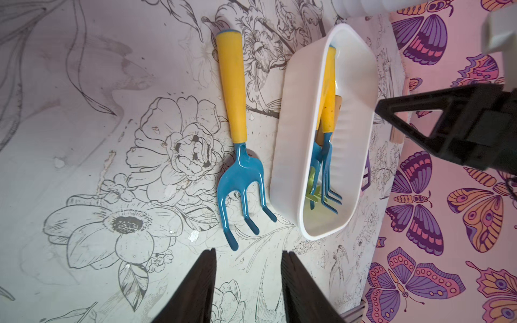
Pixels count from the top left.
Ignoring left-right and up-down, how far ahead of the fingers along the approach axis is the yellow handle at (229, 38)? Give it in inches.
5.3 inches
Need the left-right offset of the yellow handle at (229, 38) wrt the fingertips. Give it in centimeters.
left 1.9 centimeters
